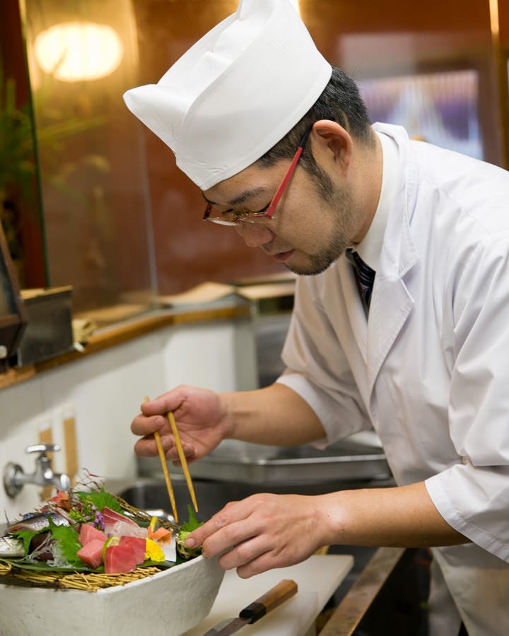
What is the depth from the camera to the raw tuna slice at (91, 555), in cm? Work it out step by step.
Opposite edges: (93, 539), (93, 568)
True span across the line of sight ≈ 4.0 cm
Apparent span = 568 - 539 = 29 px
Focal length ≈ 910 px
Distance from the camera = focal length * true span / apparent span = 910 * 4.0 / 29 = 125.5 cm
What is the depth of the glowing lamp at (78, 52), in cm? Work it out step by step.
Opposite edges: (33, 52), (123, 52)
True span across the line of sight ≈ 23.4 cm
Apparent span = 123 - 33 = 90 px
Distance from the camera = focal length * true span / apparent span = 910 * 23.4 / 90 = 236.6 cm
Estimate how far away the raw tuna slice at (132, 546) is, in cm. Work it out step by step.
Opposite edges: (137, 537), (137, 565)
True span across the line of sight ≈ 3.9 cm
Apparent span = 565 - 537 = 28 px
Distance from the camera = focal length * true span / apparent span = 910 * 3.9 / 28 = 126.8 cm
